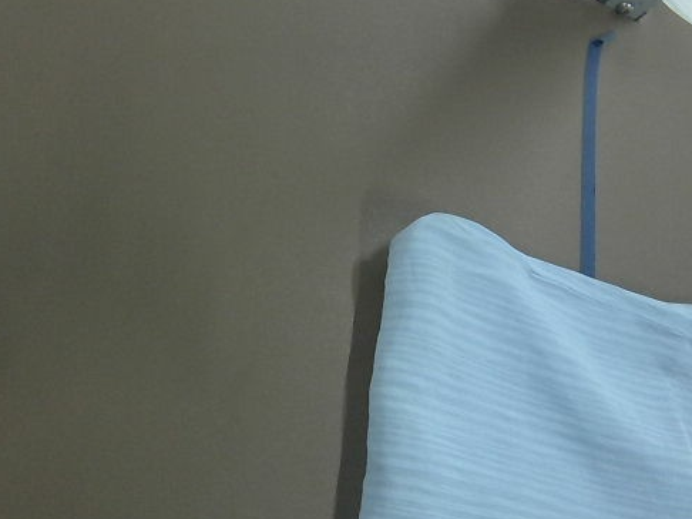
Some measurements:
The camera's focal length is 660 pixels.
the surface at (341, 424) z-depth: 11 inches
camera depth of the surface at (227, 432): 10 inches
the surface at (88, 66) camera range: 11 inches
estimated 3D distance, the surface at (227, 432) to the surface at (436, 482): 4 inches
